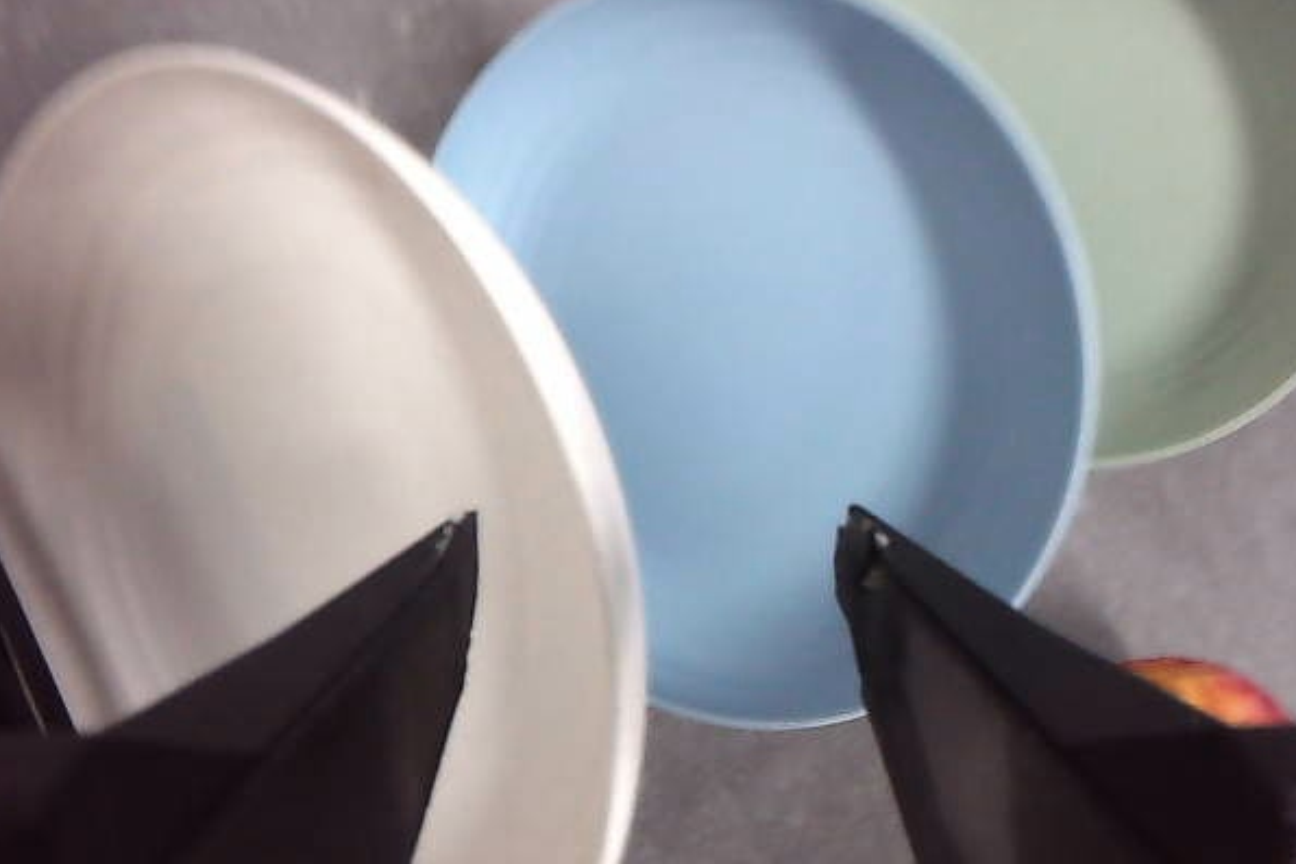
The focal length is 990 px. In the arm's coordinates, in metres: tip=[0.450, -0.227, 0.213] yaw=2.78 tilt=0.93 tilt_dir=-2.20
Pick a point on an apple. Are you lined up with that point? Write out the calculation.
Apple: pixel (1203, 684)
Where the gripper would land if it went straight down: (617, 584)
Offset right in the picture: about 0.245 m
Offset up in the picture: about 0.023 m (measured in the arm's xy plane; from this camera angle, the point appears below the landing spot)
Picture right, in the arm's axes = (cos(yaw), sin(yaw)) = (cos(2.78), sin(2.78)) = (-0.935, 0.354)
Picture up, in the arm's axes = (-sin(yaw), cos(yaw)) = (-0.354, -0.935)
Move = offset right * picture right + offset up * picture up = 0.245 * (-0.935, 0.354) + 0.023 * (-0.354, -0.935) = (-0.237, 0.065) m
Target = tip + move = (0.450, -0.227) + (-0.237, 0.065) = (0.213, -0.162) m
Length of the move = sqrt((-0.237)^2 + 0.065^2) = 0.246 m
Lined up (within 0.02 m)? 0.246 >= 0.02, so no
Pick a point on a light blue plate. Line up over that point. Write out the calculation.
Light blue plate: pixel (802, 255)
Where the gripper would land if it went straight down: (617, 584)
Offset right in the picture: about 0.066 m
Offset up in the picture: about 0.111 m
Picture right, in the arm's axes = (cos(yaw), sin(yaw)) = (cos(2.78), sin(2.78)) = (-0.935, 0.354)
Picture up, in the arm's axes = (-sin(yaw), cos(yaw)) = (-0.354, -0.935)
Move = offset right * picture right + offset up * picture up = 0.066 * (-0.935, 0.354) + 0.111 * (-0.354, -0.935) = (-0.101, -0.080) m
Target = tip + move = (0.450, -0.227) + (-0.101, -0.080) = (0.349, -0.307) m
Length of the move = sqrt((-0.101)^2 + (-0.080)^2) = 0.129 m
Lined up before the move (within 0.02 m)? 0.129 >= 0.02, so no
